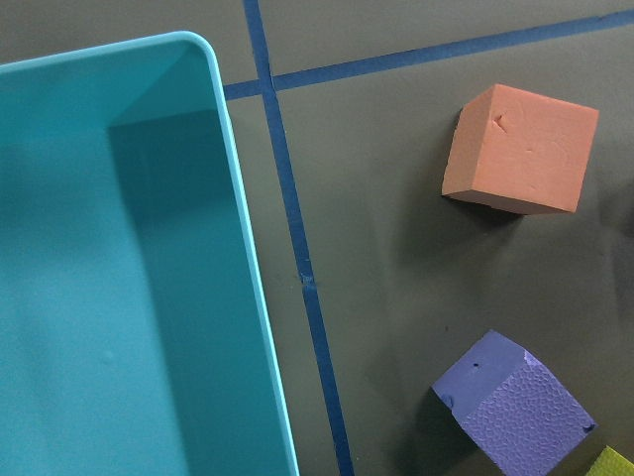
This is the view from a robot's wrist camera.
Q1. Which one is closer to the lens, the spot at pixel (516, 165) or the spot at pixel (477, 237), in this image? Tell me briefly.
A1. It looks like the spot at pixel (516, 165) is nearer.

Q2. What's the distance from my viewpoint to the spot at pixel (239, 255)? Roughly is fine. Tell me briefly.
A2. I'd estimate 31cm.

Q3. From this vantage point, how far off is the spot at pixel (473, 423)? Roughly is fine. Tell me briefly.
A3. It's roughly 27cm from the lens.

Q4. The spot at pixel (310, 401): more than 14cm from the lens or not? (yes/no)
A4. yes

